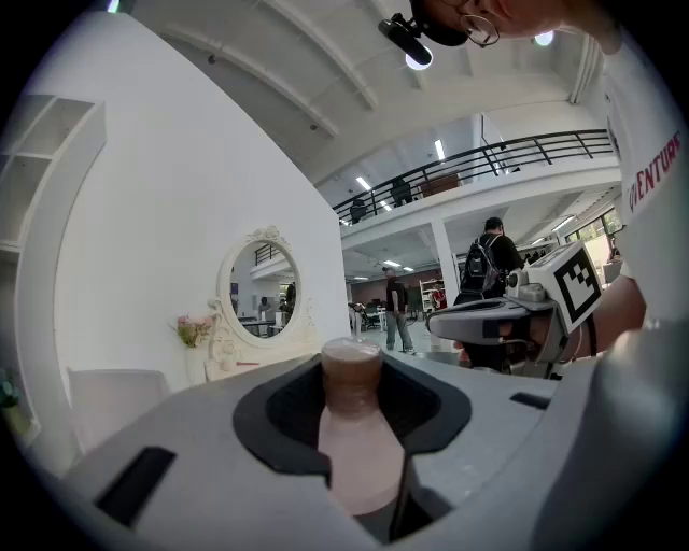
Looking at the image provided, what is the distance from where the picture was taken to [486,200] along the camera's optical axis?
2.146 meters

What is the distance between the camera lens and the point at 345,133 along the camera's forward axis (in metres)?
3.714

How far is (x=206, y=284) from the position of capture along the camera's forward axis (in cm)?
63.2

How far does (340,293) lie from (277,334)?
70.5 cm

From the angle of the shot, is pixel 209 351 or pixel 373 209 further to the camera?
pixel 373 209

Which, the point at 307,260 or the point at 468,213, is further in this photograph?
the point at 468,213

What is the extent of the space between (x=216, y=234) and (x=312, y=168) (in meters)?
4.675

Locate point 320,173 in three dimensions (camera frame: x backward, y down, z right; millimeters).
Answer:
(-4259, -2917, -742)

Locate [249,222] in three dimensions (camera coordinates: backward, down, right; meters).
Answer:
(-0.865, -0.310, -0.576)

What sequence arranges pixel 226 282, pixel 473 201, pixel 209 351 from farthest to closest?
pixel 473 201 > pixel 226 282 > pixel 209 351

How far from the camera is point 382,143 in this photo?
337.8 centimetres

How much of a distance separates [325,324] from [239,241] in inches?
32.79

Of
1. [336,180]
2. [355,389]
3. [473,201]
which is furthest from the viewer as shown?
[336,180]

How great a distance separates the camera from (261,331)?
834 mm

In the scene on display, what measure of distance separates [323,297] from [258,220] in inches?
28.72

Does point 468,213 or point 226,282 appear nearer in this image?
point 226,282

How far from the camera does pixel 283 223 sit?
1076 mm

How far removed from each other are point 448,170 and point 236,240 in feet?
13.222

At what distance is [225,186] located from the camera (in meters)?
0.756

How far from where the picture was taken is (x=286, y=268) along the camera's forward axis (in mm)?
1089

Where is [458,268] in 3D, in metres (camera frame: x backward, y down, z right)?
(-2.412, -0.094, 1.876)

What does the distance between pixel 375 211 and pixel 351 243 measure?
928 millimetres

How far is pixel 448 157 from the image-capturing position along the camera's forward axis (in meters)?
2.578
